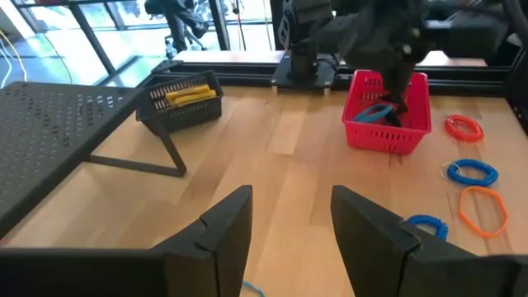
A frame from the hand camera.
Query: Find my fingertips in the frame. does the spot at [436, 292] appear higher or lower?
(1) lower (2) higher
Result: (1)
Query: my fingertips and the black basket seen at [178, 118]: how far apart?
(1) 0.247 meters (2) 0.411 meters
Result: (2)
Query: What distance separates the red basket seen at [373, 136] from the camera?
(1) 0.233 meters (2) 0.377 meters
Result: (2)
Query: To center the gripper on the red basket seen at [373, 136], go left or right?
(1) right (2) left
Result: (1)
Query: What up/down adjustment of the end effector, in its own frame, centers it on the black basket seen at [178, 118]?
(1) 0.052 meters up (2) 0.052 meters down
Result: (2)
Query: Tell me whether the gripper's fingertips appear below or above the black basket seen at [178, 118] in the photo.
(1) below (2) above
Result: (1)
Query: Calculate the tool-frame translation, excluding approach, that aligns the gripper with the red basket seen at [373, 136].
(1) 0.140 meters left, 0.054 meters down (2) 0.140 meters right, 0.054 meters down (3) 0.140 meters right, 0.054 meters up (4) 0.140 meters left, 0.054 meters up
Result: (2)
